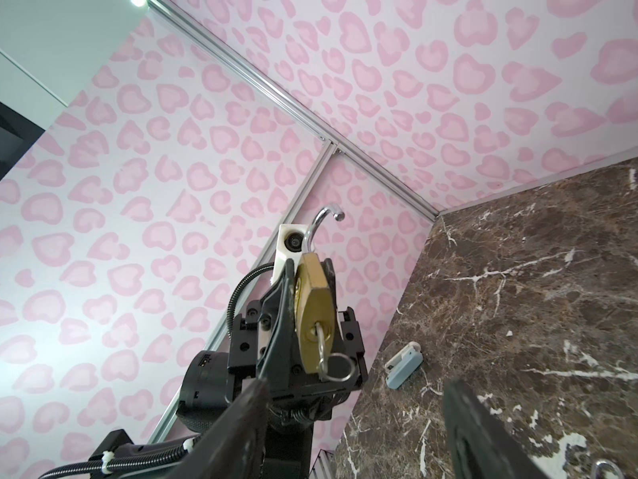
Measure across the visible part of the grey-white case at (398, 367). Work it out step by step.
Actual span ≈ 10.8 cm
Endpoints: (385, 381), (420, 348)
Span in pixels = sqrt((420 - 385)^2 + (381 - 348)^2) = 48 px
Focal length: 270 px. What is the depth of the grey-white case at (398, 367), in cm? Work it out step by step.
Distance from the camera = focal length * actual span / span in pixels = 270 * 10.8 / 48 = 60.8 cm
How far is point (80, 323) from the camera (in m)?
0.597
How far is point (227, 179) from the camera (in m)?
0.725
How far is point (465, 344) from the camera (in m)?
0.493
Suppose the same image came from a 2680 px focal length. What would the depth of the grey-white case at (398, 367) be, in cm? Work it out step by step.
Distance from the camera = focal length * actual span / span in pixels = 2680 * 10.8 / 48 = 603.0 cm
